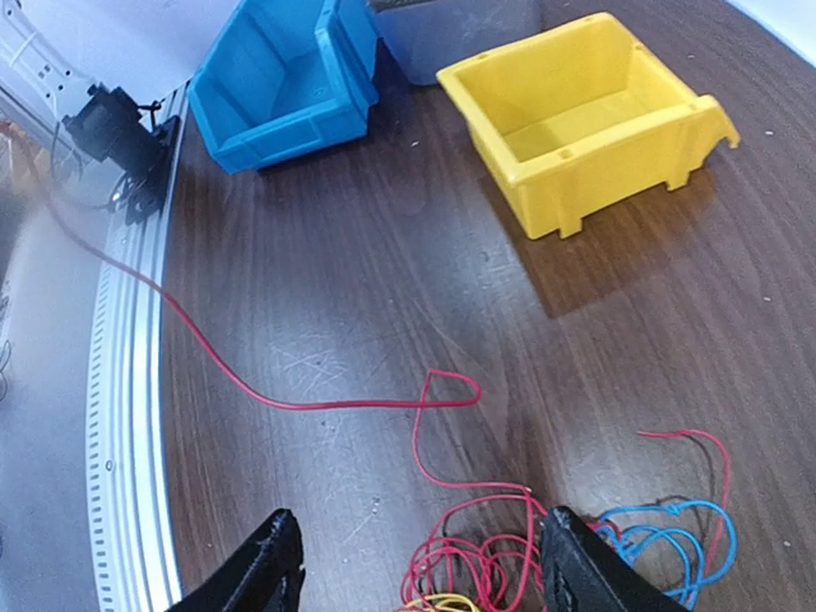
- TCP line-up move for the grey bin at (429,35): Right: 0.9 centimetres / up: 16.6 centimetres
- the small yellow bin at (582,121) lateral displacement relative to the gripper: Right: 13.0 centimetres
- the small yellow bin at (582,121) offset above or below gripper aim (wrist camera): Up: 9.6 centimetres
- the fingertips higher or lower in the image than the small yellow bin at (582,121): Lower
